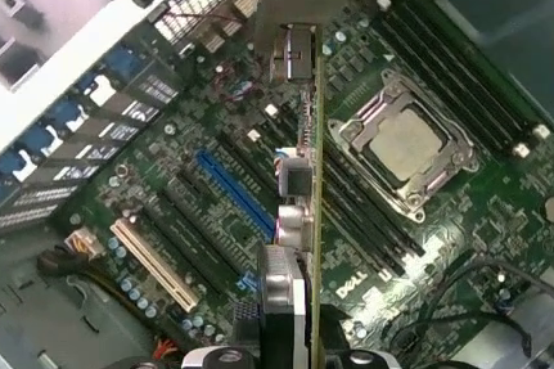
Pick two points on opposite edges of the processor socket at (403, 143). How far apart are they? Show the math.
Physical size ≈ 8.4 cm
Edge pixels: (365, 104), (443, 184)
Size in pixels = √((443 - 365)² + (184 - 104)²) = 112 px
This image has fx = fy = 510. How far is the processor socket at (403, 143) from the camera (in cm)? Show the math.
Depth = focal length · physical size / size in pixels = 510 · 8.4 / 112 = 38.2 cm
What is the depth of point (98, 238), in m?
0.39
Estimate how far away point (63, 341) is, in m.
0.29
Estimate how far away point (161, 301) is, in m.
0.39
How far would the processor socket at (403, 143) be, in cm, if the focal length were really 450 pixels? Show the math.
Depth = focal length · physical size / size in pixels = 450 · 8.4 / 112 = 33.8 cm
